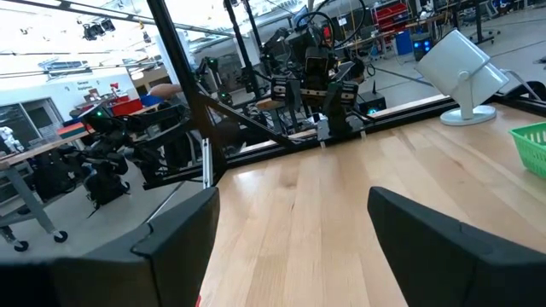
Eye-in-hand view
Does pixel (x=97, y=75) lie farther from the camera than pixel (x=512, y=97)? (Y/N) Y
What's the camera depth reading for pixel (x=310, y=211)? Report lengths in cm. 47 centimetres
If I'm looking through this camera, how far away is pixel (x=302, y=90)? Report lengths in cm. 59 centimetres
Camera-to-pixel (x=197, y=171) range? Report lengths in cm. 84 centimetres
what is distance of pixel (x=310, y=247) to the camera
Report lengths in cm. 38 centimetres
